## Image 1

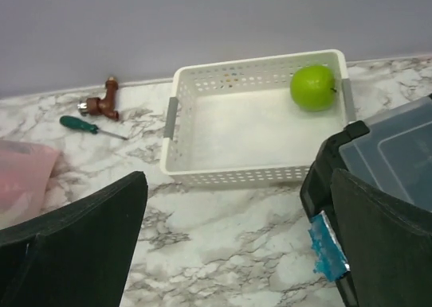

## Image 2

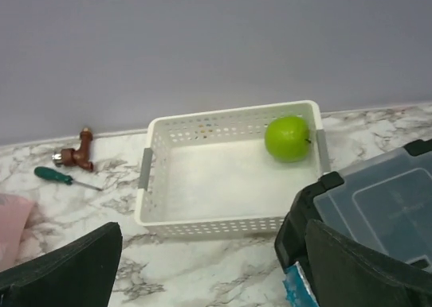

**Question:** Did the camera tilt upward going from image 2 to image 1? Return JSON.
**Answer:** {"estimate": "no"}

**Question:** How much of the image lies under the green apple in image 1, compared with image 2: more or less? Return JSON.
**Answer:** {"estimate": "more"}

